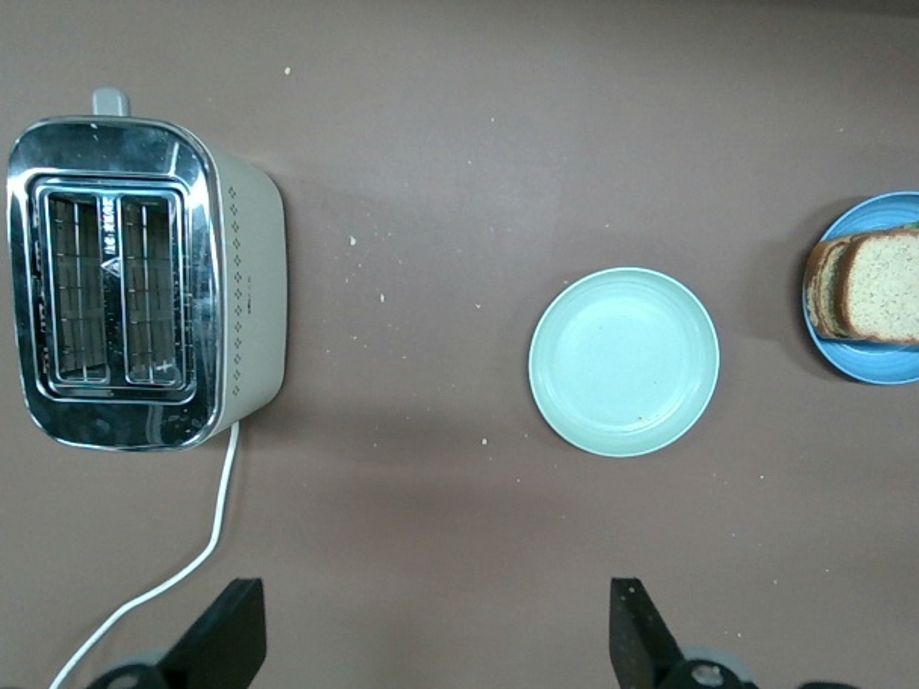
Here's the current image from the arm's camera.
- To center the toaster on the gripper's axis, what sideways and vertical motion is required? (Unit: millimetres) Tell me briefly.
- 241mm to the left and 133mm up in the tool frame.
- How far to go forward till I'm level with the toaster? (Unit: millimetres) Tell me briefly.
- Roughly 290mm.
